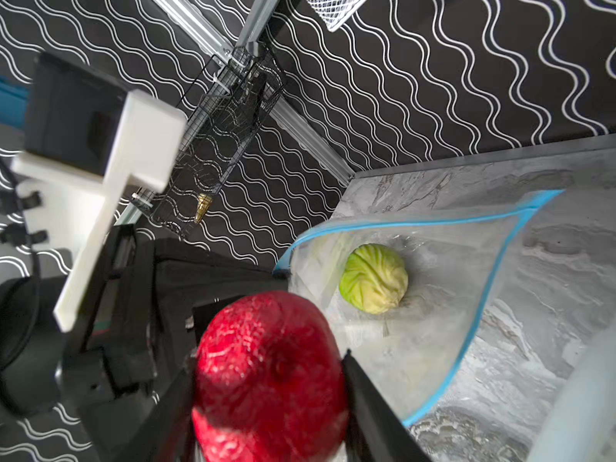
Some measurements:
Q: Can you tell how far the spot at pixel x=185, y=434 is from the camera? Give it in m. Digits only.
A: 0.071
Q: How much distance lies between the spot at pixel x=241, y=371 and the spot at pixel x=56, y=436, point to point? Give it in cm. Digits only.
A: 72.9
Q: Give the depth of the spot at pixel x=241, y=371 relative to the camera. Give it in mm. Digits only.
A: 72
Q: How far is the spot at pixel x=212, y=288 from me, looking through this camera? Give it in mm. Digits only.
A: 128
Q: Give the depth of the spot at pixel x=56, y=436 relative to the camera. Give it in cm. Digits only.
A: 46.8
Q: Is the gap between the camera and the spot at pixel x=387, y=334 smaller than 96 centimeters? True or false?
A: true
